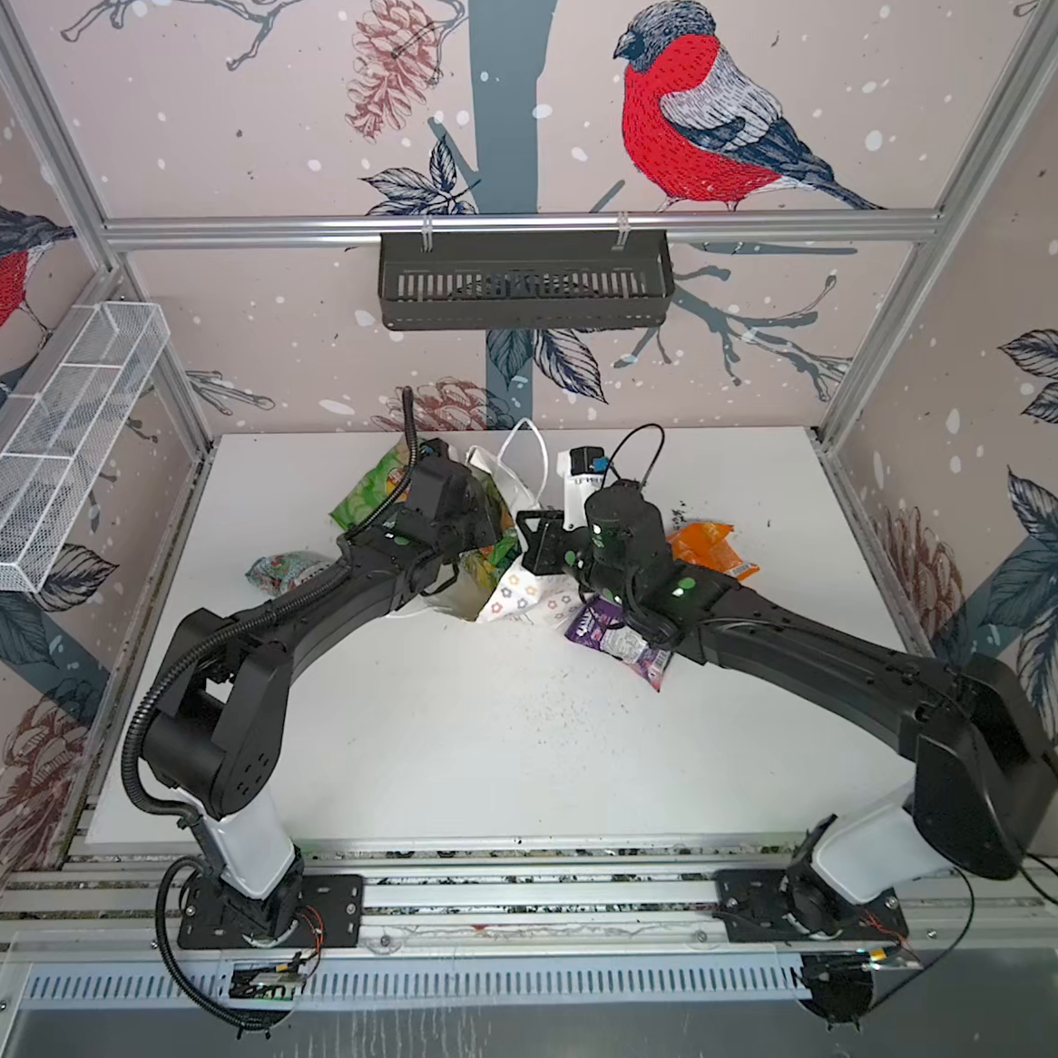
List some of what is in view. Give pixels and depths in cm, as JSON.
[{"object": "horizontal aluminium frame bar", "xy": [410, 225], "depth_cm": 94.5}, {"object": "black hanging wire basket", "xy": [426, 285], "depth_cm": 94.8}]
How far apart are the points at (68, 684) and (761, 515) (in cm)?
107.9
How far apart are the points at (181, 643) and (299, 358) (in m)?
0.745
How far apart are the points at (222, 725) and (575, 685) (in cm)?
56.4
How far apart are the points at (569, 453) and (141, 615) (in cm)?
75.7
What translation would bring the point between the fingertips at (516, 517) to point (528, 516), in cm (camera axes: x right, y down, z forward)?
1.3, -0.2, -2.7
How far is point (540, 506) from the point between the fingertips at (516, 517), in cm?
3.8
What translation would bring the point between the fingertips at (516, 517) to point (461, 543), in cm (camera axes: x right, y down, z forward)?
-6.7, 3.0, -3.1
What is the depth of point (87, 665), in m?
0.929
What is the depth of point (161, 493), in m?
1.169
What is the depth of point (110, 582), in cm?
99.2
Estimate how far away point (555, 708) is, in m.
0.901
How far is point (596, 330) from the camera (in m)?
1.114
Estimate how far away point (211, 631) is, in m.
0.490
